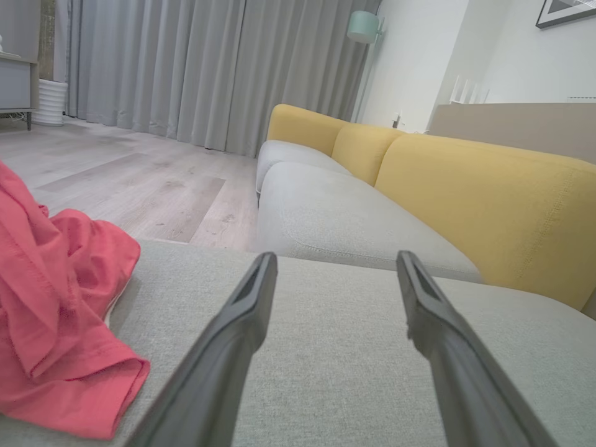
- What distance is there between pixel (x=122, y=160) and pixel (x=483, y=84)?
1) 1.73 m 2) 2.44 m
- 2) 2.44 m
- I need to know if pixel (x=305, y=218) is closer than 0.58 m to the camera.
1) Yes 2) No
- 2) No
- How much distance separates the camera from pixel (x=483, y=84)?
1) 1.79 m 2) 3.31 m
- 1) 1.79 m
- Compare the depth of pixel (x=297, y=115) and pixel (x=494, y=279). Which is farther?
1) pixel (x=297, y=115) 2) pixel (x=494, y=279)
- 1) pixel (x=297, y=115)
